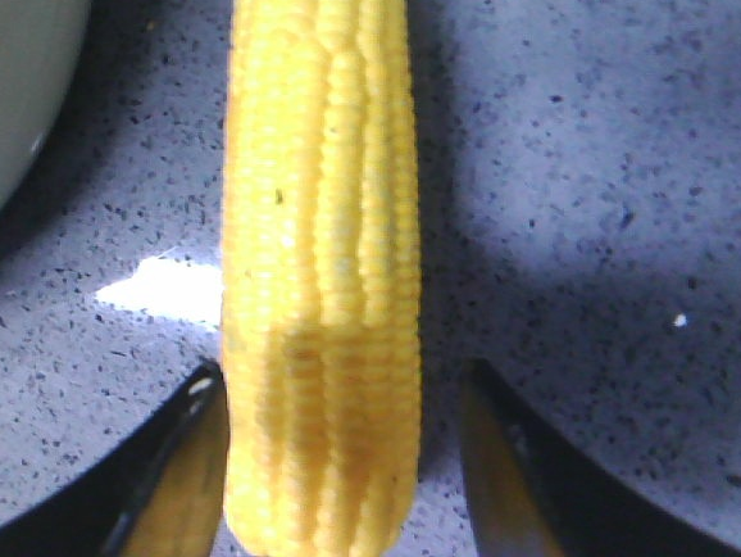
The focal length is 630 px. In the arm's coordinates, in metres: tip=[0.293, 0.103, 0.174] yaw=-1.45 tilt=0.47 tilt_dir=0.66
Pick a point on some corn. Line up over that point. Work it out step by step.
Corn: pixel (319, 235)
Spot straight below the gripper: (360, 393)
Offset right in the picture ≈ -0.006 m
Offset up in the picture ≈ 0.033 m
Picture right, in the arm's axes = (cos(yaw), sin(yaw)) = (cos(-1.45), sin(-1.45)) = (0.121, -0.993)
Picture up, in the arm's axes = (-sin(yaw), cos(yaw)) = (0.993, 0.121)
Move = offset right * picture right + offset up * picture up = -0.006 * (0.121, -0.993) + 0.033 * (0.993, 0.121) = (0.032, 0.010) m
New position = tip + move = (0.293, 0.103) + (0.032, 0.010) = (0.325, 0.113) m
Distance to move = sqrt(0.032^2 + 0.010^2) = 0.034 m
Lined up to begin with (within 0.02 m)? 0.034 >= 0.02, so no
